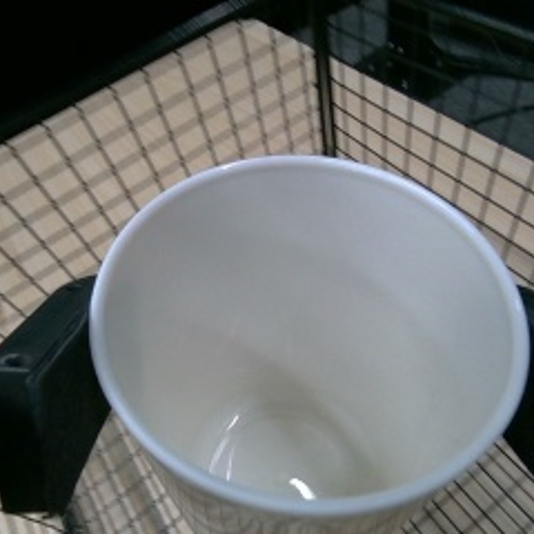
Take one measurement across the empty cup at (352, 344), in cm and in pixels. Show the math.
Real span ≈ 6.4 cm
Endpoints: (92, 344), (528, 344)
Apparent span = 528 - 92 = 436 px
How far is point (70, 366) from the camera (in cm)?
7.2
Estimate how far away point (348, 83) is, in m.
0.396
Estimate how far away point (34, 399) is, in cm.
6.4
